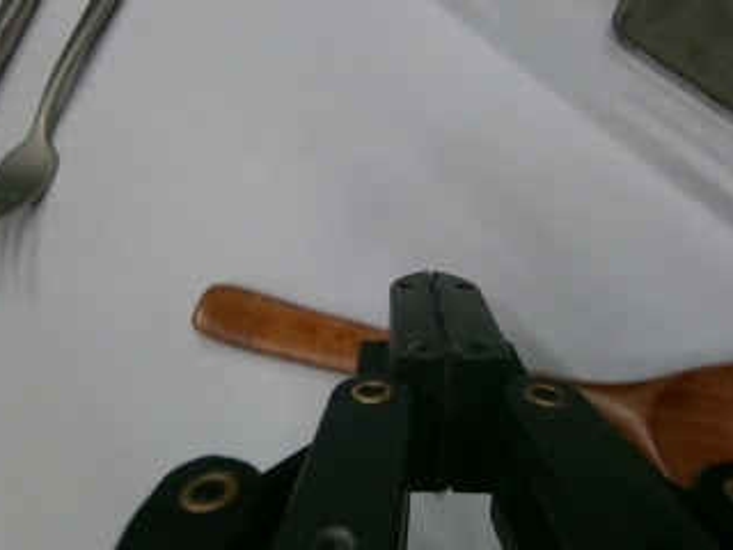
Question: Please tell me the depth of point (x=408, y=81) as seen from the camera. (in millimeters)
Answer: That's 172 mm.

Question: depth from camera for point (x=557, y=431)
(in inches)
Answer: The camera is 2.4 in from point (x=557, y=431).

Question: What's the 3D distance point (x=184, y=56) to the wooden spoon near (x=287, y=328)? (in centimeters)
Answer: About 12.4 cm apart.

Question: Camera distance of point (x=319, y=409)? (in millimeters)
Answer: It's 130 mm away.

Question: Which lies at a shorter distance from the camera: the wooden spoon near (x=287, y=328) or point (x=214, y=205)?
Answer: The wooden spoon near (x=287, y=328), by the look of it.

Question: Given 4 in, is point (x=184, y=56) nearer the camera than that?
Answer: no

